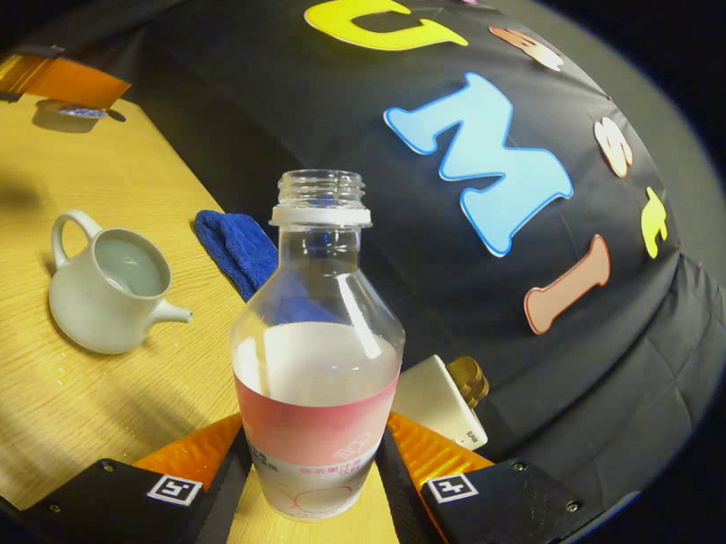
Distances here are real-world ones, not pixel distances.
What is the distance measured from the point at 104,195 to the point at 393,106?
0.490 meters

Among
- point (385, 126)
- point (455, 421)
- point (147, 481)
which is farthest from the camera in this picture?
point (385, 126)

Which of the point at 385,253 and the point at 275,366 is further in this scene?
the point at 385,253

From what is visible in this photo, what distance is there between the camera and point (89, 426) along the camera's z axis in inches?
3.47

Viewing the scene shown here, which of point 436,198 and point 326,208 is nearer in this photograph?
point 326,208

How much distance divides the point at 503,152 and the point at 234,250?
52.0 centimetres

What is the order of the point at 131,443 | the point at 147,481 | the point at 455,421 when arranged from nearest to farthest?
the point at 147,481, the point at 131,443, the point at 455,421

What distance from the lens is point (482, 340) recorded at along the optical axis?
53.0 centimetres

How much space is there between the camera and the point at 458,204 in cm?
47.3

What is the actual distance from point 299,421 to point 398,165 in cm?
47.0

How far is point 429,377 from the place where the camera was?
0.417 meters

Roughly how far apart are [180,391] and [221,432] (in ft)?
0.396

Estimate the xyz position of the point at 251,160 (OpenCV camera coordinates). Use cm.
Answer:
(-19.4, -24.0, 46.0)

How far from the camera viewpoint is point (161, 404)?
155 mm

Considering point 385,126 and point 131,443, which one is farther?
point 385,126

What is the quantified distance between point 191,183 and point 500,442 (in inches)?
42.44

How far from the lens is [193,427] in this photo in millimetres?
163

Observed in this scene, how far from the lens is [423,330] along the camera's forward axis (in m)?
0.526

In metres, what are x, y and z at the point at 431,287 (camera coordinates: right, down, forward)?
(0.125, 0.031, 0.506)

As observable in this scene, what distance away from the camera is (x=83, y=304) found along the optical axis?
4.31 inches

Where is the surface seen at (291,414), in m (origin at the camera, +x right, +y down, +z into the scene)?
(-0.021, 0.052, 0.078)

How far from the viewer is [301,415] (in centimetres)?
7.8

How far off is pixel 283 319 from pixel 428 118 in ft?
1.680
